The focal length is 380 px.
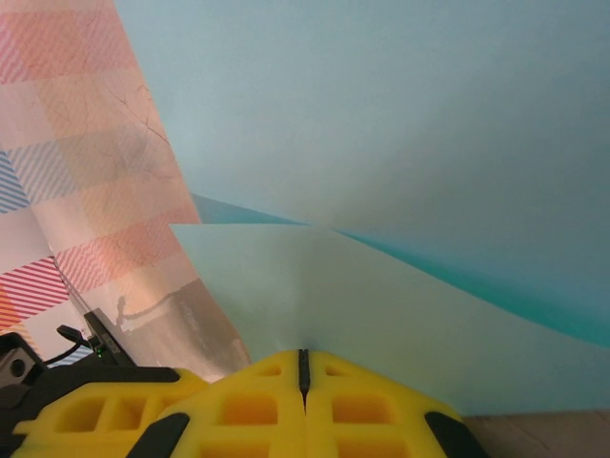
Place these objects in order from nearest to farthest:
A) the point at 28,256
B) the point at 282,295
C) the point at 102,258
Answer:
the point at 282,295
the point at 102,258
the point at 28,256

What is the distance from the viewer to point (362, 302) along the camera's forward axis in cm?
7.1

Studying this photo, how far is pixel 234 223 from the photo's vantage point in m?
0.095

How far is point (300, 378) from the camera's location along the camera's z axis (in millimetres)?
74

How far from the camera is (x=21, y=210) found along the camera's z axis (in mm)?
564

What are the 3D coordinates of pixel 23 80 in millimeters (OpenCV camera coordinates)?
(-171, -92, 228)

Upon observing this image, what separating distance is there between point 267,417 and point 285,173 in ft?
0.155

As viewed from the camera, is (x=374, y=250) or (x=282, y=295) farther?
(x=282, y=295)

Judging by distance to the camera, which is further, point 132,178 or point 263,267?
point 132,178

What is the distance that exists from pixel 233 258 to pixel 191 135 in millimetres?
34

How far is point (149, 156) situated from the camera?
12.3 centimetres

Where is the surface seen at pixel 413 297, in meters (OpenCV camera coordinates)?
(0.018, 0.011, 0.061)

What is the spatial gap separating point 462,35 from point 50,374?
0.132m

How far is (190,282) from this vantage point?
0.466 ft

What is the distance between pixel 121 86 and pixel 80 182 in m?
0.126

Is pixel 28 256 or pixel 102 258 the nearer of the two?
pixel 102 258

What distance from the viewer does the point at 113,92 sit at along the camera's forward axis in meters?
0.124

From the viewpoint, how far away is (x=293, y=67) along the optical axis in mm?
60

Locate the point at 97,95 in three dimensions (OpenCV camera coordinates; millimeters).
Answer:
(-75, -50, 138)

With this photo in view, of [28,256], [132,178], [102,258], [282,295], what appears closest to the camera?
[282,295]

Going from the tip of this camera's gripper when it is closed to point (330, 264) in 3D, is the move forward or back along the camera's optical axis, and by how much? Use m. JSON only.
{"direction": "back", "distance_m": 0.019}

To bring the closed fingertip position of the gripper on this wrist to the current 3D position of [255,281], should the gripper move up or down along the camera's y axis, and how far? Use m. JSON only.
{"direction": "up", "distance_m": 0.022}

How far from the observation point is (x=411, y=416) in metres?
0.061

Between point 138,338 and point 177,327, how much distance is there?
120mm

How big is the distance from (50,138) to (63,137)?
4.0 centimetres

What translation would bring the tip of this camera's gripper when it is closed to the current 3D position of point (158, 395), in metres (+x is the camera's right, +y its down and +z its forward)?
(-0.041, 0.011, 0.012)

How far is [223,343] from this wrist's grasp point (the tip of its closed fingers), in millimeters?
57
